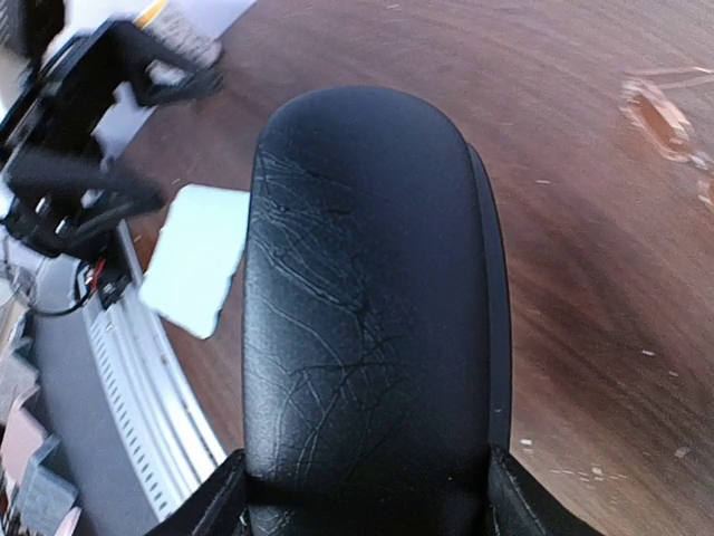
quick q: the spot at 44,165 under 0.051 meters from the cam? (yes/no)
No
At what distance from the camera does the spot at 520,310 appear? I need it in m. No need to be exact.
0.22 meters
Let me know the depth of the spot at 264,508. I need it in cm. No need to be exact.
7 centimeters
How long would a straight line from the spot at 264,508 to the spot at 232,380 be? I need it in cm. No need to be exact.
23 centimeters
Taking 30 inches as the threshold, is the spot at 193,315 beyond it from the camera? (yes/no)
No
